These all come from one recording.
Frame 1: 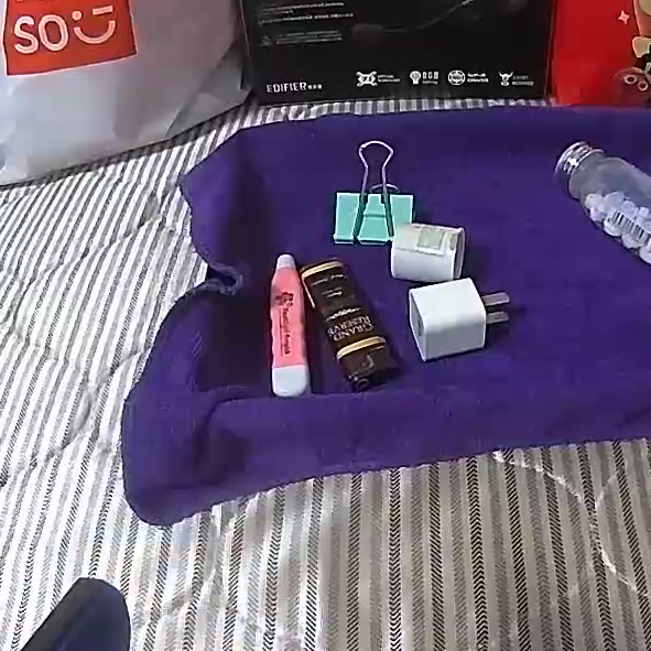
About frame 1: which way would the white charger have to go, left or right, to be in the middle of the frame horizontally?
left
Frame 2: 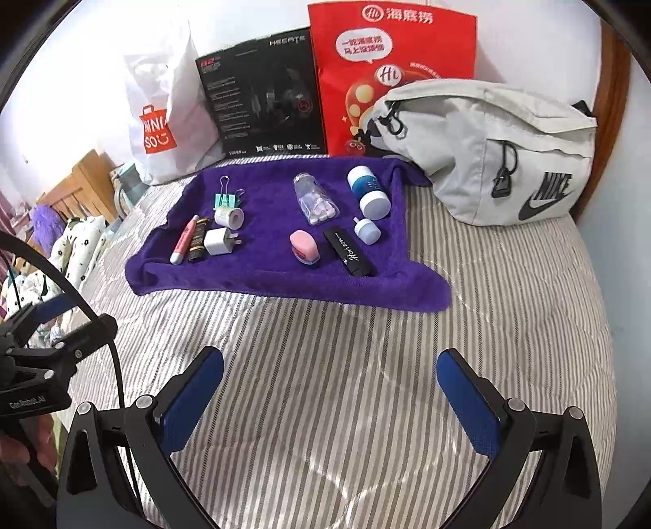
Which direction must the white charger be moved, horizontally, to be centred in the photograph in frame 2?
right
